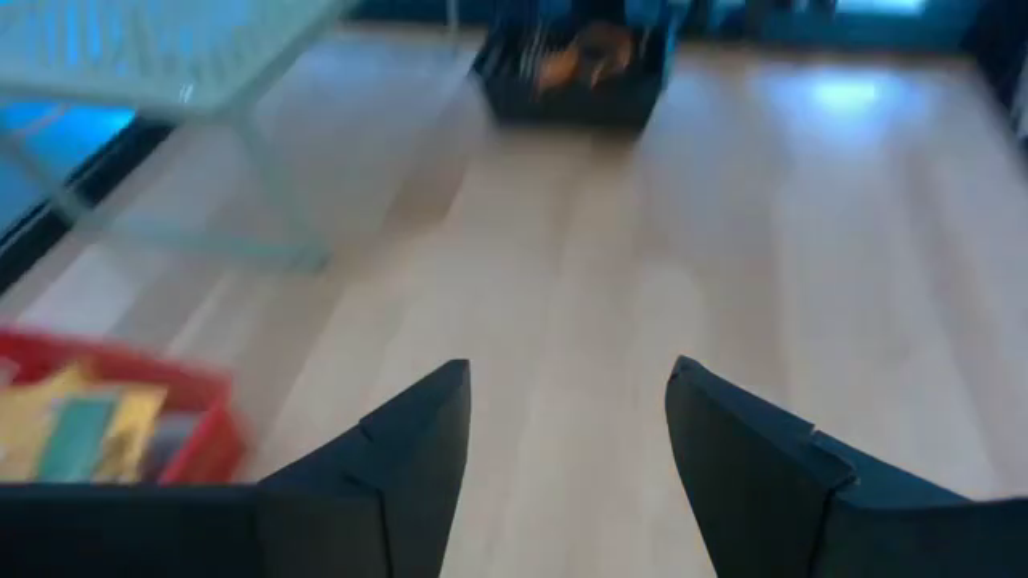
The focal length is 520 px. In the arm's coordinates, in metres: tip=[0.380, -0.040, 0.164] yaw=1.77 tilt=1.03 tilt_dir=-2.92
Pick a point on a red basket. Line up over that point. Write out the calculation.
Red basket: pixel (37, 352)
Where the gripper would land: (556, 566)
Offset right in the image: about -0.273 m
Offset up in the image: about 0.095 m
Image right, in the arm's axes = (cos(yaw), sin(yaw)) = (cos(1.77), sin(1.77)) = (-0.198, 0.980)
Image up, in the arm's axes = (-sin(yaw), cos(yaw)) = (-0.980, -0.198)
Move = offset right * image right + offset up * image up = -0.273 * (-0.198, 0.980) + 0.095 * (-0.980, -0.198) = (-0.039, -0.286) m
Target = tip + move = (0.380, -0.040) + (-0.039, -0.286) = (0.341, -0.326) m
Distance to move = sqrt((-0.039)^2 + (-0.286)^2) = 0.289 m
Lined up before the move (within 0.02 m)? 0.289 >= 0.02, so no
